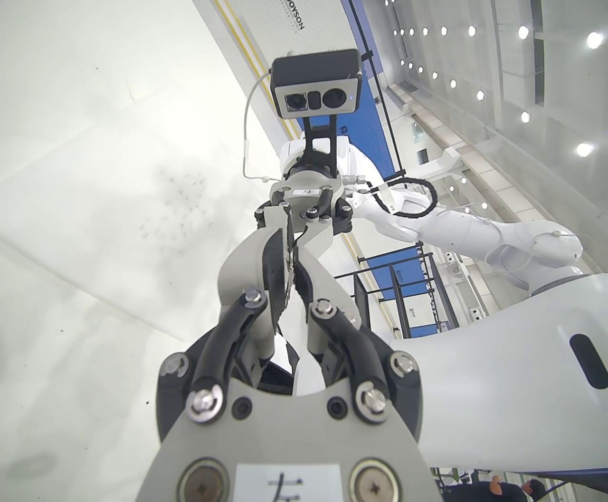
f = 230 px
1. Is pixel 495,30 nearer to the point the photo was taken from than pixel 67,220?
No
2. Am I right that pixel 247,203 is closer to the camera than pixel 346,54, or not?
No
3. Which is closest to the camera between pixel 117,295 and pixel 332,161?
Pixel 117,295
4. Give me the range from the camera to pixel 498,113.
Approx. 474.9 cm
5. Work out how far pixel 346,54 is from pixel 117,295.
Approx. 26.9 cm
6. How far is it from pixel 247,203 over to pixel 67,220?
Approx. 28.5 cm
